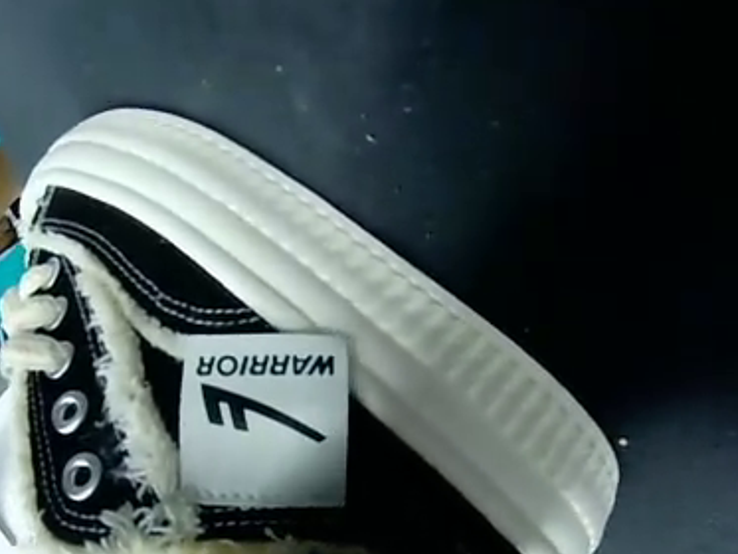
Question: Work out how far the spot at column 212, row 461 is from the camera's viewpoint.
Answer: approximately 71 millimeters

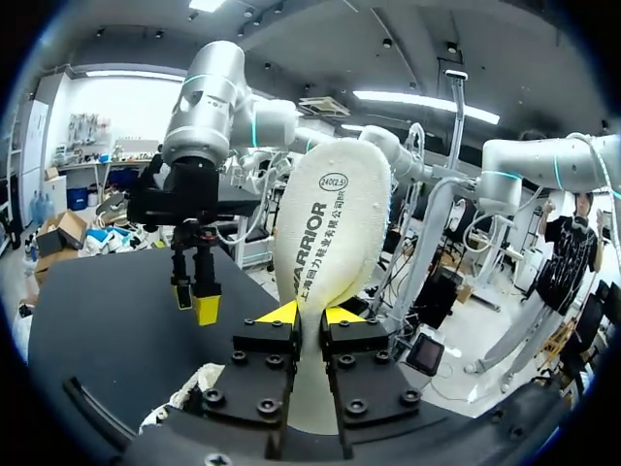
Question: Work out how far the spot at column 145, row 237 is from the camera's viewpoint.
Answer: approximately 912 millimeters

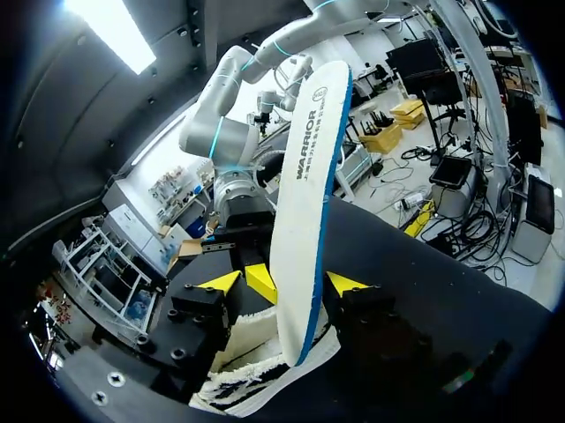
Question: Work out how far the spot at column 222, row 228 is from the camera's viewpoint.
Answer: approximately 232 millimeters

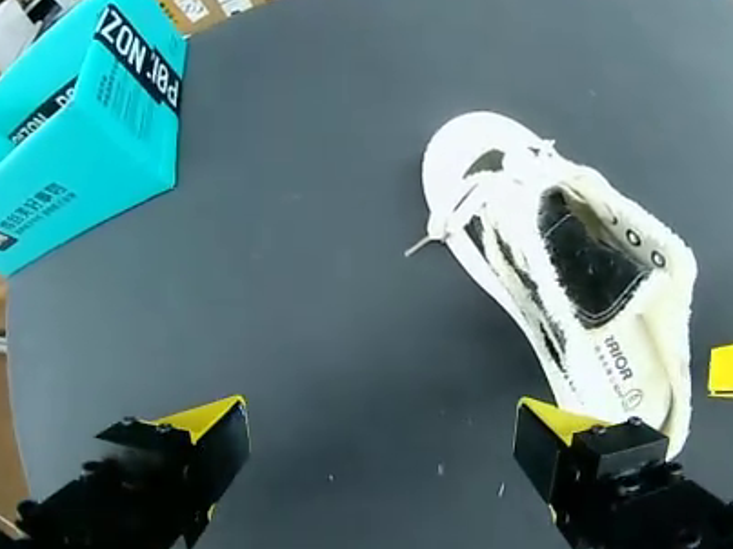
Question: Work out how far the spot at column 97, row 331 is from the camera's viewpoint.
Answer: approximately 307 millimeters

